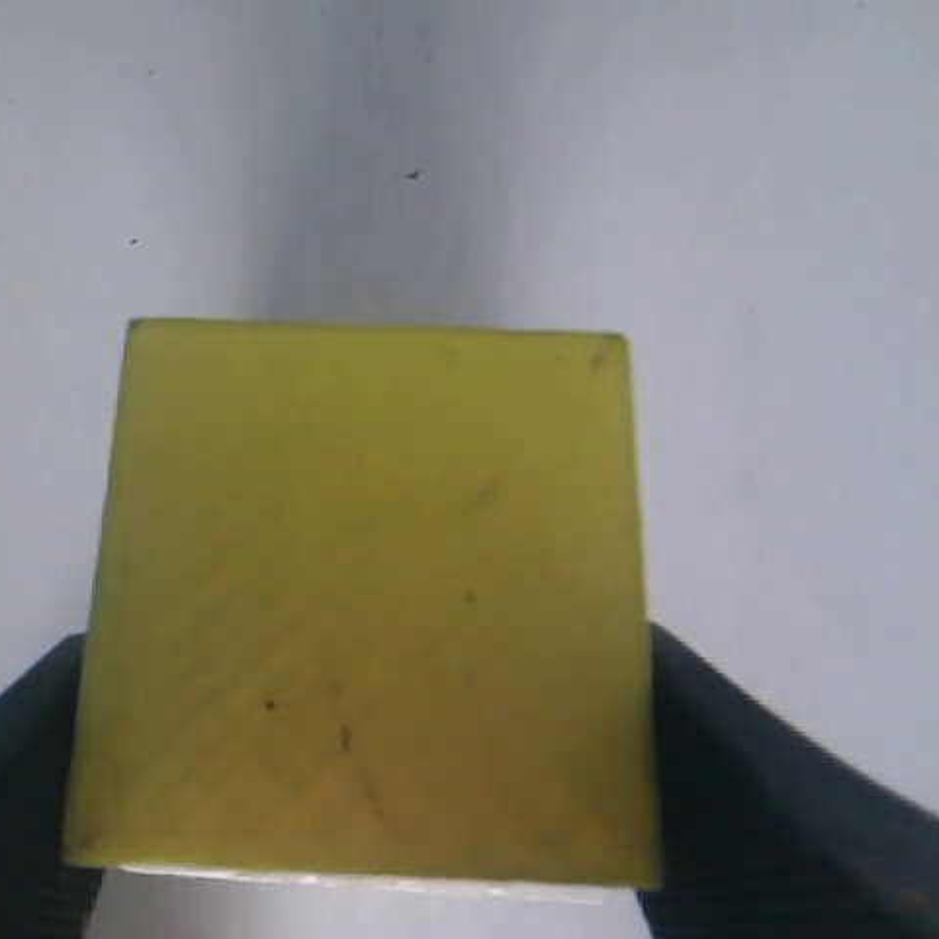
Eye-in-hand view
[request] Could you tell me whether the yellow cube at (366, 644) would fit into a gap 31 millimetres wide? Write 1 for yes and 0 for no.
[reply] 0
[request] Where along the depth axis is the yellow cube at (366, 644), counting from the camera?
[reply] 100 millimetres.
